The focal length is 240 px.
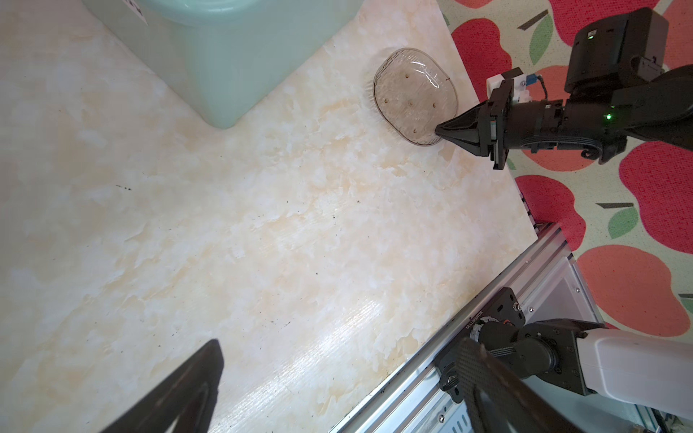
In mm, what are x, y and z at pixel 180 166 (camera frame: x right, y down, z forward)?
(-188, -50, 283)

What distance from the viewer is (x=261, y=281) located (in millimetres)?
297

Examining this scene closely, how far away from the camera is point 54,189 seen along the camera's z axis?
0.24 metres

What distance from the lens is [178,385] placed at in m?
0.07

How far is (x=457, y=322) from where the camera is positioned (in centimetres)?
39.1

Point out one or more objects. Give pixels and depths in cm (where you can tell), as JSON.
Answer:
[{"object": "aluminium rail", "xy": [489, 294], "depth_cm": 42.4}, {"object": "glass plate", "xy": [412, 97]}]

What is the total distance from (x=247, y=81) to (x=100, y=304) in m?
0.26

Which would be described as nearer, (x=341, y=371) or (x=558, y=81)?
(x=341, y=371)

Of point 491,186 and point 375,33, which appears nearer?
point 375,33

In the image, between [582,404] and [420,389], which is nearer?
[420,389]

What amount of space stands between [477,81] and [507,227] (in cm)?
30.9

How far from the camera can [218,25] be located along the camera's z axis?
5.42 inches

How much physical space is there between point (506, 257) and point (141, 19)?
1.890 feet

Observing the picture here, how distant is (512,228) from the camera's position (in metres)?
0.47

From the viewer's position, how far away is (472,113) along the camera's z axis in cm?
36.5

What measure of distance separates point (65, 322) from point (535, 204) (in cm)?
77.9

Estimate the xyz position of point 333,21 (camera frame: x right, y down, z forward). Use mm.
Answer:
(-11, -246, 334)

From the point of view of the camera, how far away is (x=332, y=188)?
348mm
